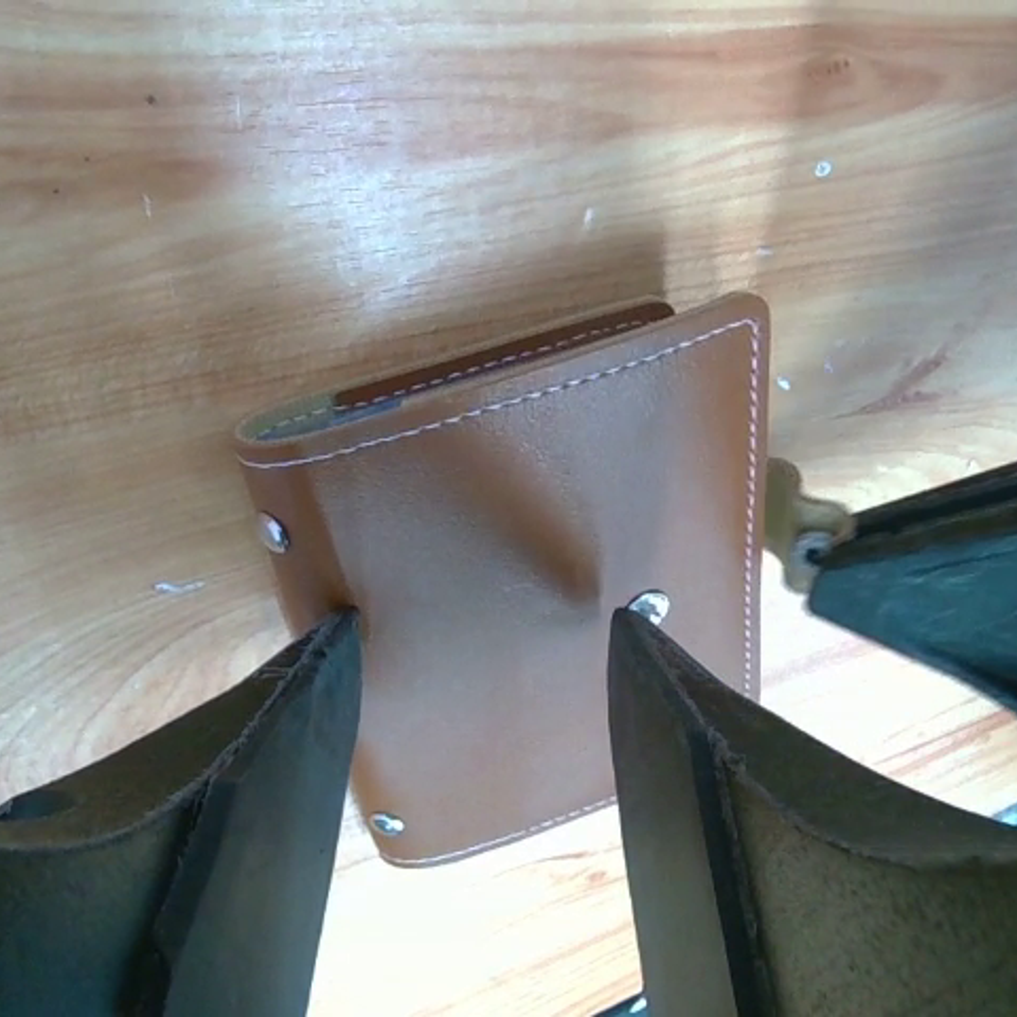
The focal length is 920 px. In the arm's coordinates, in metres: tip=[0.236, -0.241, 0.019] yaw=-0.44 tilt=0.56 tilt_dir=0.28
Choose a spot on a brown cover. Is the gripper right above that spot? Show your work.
Brown cover: pixel (515, 486)
Going straight down, the gripper lands at: (471, 618)
Error right in the picture ~ 0.006 m
Error up in the picture ~ 0.024 m
Picture right, in the arm's axes = (cos(yaw), sin(yaw)) = (cos(-0.44), sin(-0.44)) = (0.905, -0.426)
Picture up, in the arm's axes = (-sin(yaw), cos(yaw)) = (0.426, 0.905)
Move = error right * picture right + error up * picture up = 0.006 * (0.905, -0.426) + 0.024 * (0.426, 0.905) = (0.016, 0.019) m
New position = tip + move = (0.236, -0.241) + (0.016, 0.019) = (0.252, -0.222) m
Distance to move = sqrt(0.016**2 + 0.019**2) = 0.025 m
Lined up (within 0.02 m)? 0.025 >= 0.02, so no
